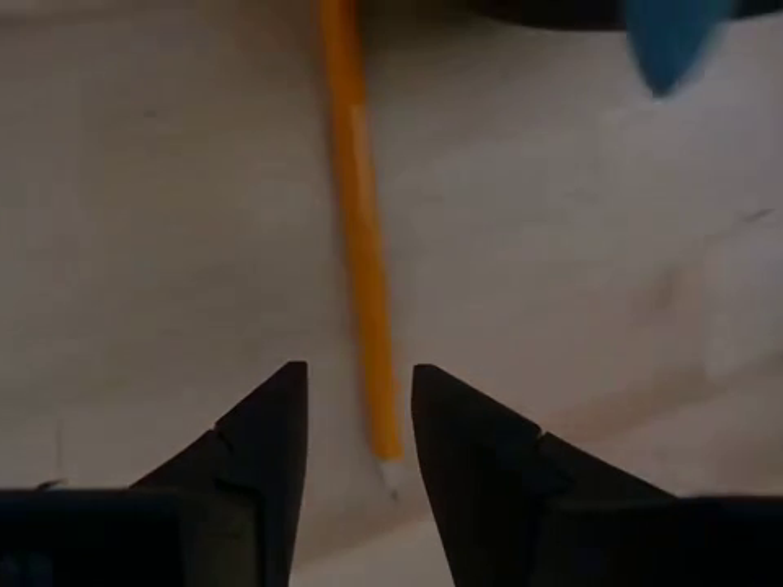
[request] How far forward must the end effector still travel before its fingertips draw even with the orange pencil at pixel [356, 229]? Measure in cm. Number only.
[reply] 2.3
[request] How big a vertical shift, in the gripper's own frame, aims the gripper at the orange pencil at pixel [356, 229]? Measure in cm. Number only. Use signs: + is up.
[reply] +2.9
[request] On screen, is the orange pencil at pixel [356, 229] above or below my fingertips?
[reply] above
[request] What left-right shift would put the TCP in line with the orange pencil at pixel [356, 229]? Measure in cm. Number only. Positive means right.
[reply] -0.1
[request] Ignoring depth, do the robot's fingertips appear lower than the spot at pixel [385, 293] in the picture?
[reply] yes
